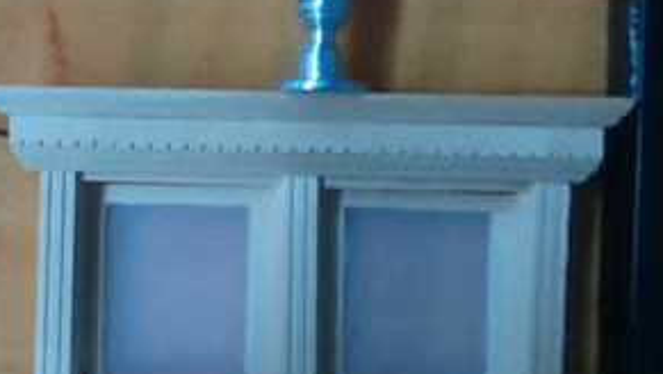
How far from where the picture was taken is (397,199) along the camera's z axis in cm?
28.0

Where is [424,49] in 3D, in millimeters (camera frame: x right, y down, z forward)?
(25, -38, 285)

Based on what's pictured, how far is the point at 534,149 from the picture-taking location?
0.880 feet

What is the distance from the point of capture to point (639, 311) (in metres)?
0.282

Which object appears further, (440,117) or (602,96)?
(602,96)

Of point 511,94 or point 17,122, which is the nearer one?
point 17,122

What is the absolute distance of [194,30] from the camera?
277mm

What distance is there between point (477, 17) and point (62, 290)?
13.3 cm

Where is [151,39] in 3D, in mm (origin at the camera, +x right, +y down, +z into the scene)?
(-49, -40, 276)

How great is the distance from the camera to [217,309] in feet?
0.911

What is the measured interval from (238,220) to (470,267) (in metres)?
0.064

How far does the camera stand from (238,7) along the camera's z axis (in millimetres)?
278

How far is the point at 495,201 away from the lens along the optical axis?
28.1cm

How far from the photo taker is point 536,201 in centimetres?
27.5

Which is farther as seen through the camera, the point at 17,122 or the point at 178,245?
the point at 178,245

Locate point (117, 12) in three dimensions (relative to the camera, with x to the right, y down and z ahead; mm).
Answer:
(-58, -48, 274)

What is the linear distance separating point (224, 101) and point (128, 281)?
0.057m

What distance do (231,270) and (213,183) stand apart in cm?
2.5

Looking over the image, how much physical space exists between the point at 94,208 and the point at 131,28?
0.050 m

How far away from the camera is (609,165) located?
286mm
